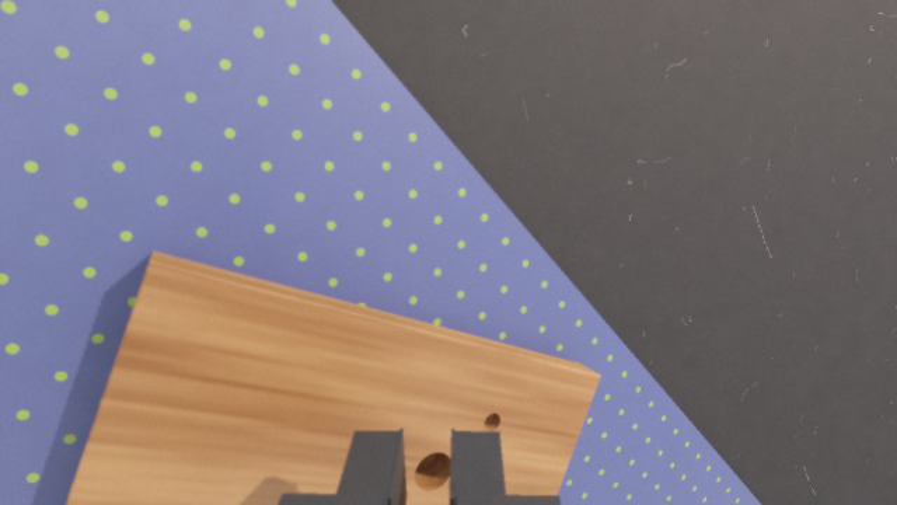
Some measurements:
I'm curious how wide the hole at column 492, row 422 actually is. 0.007 meters
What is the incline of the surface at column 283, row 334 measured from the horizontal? 0°
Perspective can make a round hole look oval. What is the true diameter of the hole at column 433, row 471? 0.014 meters
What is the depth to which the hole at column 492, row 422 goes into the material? 0.005 meters
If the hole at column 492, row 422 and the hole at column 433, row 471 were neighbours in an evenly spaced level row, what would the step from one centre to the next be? 0.026 meters
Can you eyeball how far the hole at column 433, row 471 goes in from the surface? 0.013 meters
